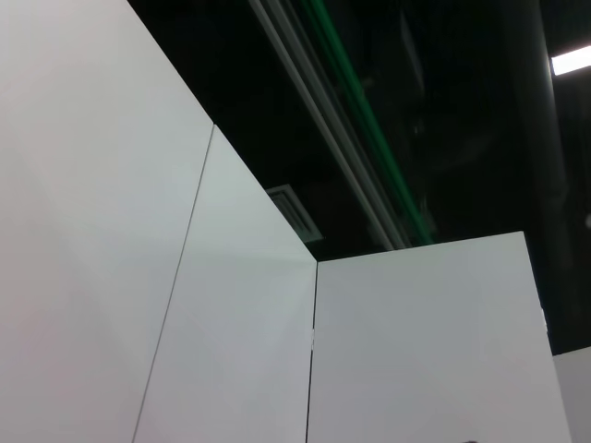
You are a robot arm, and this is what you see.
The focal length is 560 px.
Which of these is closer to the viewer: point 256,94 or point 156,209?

point 156,209

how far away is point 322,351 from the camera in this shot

103 cm

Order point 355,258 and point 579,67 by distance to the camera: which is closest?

point 355,258

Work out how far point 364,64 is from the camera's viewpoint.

262 cm

